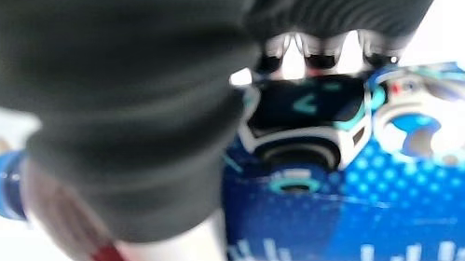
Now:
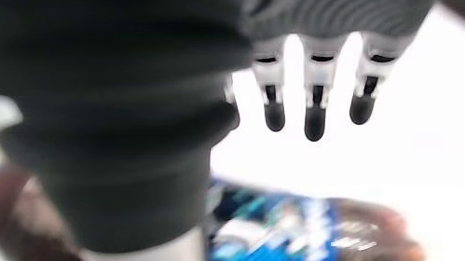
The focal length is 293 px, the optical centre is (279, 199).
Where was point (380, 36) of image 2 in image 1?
on the gripper
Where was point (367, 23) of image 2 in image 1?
on the gripper
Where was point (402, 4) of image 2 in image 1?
on the gripper
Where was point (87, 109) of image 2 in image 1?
on the gripper
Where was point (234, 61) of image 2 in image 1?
on the gripper
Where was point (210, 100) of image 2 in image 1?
on the gripper
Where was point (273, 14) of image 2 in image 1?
on the gripper
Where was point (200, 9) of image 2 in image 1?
on the gripper
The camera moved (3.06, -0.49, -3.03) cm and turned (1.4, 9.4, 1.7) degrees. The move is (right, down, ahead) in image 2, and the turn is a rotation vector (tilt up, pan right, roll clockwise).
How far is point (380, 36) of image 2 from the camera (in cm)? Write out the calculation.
Match in image 1: it moves with the camera, so can't triangulate
Estimated depth ≈ 10.1 cm
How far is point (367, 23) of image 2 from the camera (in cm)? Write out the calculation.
Match in image 1: it moves with the camera, so can't triangulate
Estimated depth ≈ 9.4 cm
